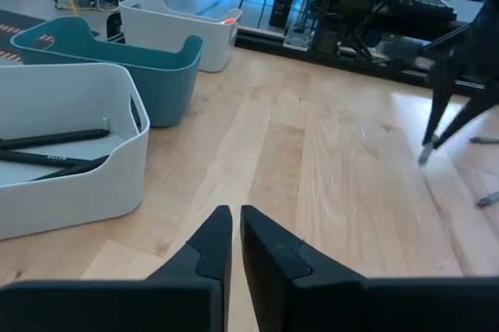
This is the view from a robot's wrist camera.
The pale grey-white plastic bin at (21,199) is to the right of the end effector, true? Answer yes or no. No
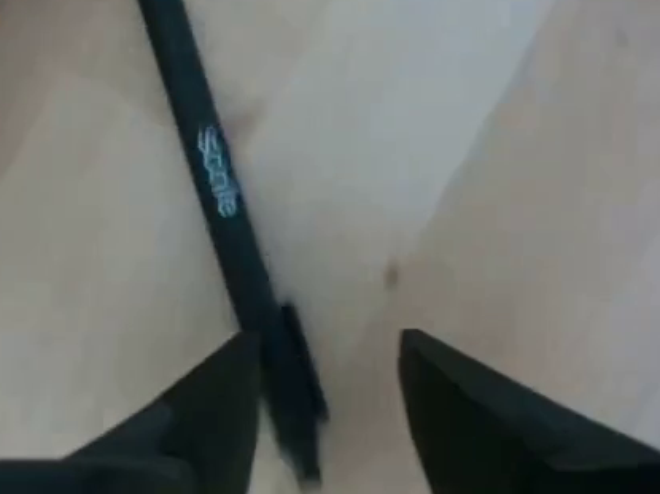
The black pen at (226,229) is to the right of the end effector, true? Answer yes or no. No
